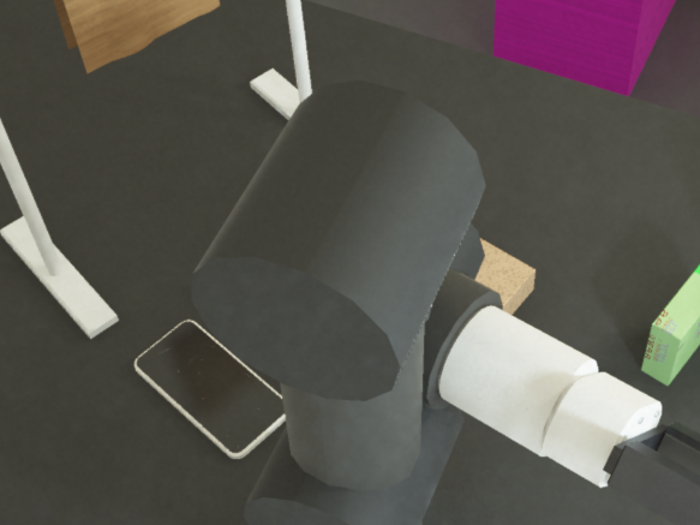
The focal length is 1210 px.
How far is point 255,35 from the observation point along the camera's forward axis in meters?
1.34

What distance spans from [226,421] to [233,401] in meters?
0.02

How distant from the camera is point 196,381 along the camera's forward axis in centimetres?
106.1

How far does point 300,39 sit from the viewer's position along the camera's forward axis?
1153 millimetres

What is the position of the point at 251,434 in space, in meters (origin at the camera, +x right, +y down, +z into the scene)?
(-0.083, 0.145, 1.026)

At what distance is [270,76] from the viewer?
1280 millimetres

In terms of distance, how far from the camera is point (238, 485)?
100.7 cm

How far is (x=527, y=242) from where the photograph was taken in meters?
1.14

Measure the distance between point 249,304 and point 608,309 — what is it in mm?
600

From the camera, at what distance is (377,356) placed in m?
0.55

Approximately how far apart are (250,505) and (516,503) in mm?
304

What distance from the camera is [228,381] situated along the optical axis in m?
1.06

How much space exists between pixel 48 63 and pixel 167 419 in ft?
1.58

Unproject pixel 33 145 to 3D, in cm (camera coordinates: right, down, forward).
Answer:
(-32.4, -11.9, 125.6)

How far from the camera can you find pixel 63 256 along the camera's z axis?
1.15m

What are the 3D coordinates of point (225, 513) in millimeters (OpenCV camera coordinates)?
(-101, 205, 993)
